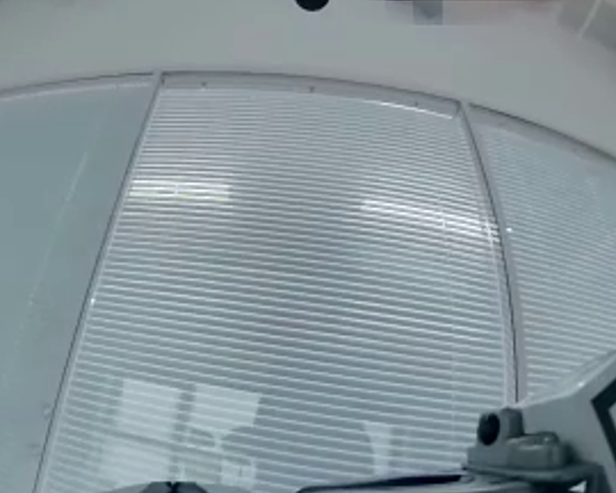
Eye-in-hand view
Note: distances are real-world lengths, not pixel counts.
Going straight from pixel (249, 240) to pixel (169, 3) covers 1363 mm.
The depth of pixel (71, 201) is 873 mm.
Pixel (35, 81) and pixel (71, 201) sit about 749 mm from each other.
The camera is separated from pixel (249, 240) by 901 mm.
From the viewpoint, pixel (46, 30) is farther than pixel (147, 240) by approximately 475 mm.
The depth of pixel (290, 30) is 1395 mm.
